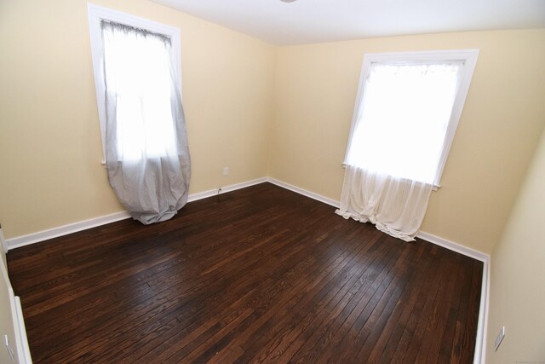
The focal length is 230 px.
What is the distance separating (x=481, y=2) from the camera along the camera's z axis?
1.65 metres

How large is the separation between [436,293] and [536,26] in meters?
2.39

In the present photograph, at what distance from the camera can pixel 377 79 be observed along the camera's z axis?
2.83 meters

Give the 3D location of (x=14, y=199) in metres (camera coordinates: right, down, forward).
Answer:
(-2.25, 0.15, 2.04)

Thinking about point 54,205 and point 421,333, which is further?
point 54,205

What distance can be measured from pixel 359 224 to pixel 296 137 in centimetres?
169

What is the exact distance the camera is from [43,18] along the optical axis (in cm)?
186

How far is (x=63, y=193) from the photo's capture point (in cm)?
228

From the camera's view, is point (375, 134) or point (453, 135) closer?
point (453, 135)

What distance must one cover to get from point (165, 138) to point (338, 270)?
7.69ft

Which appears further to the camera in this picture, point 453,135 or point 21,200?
point 453,135

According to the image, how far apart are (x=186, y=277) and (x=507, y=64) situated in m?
3.43

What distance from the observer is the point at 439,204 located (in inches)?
106

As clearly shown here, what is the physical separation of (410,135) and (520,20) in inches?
46.4

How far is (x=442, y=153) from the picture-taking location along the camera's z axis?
2551 millimetres

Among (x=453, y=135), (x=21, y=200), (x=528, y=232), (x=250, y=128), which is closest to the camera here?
(x=528, y=232)

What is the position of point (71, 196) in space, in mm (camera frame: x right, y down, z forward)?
(-2004, 145, 2336)

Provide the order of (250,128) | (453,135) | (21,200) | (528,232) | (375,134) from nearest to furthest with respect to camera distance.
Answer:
(528,232) < (21,200) < (453,135) < (375,134) < (250,128)

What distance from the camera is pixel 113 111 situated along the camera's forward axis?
228 cm

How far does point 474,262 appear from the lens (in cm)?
247

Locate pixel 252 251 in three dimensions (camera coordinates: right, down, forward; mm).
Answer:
(-204, 702, 2381)

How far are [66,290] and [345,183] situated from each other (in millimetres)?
3109

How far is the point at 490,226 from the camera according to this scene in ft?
7.98
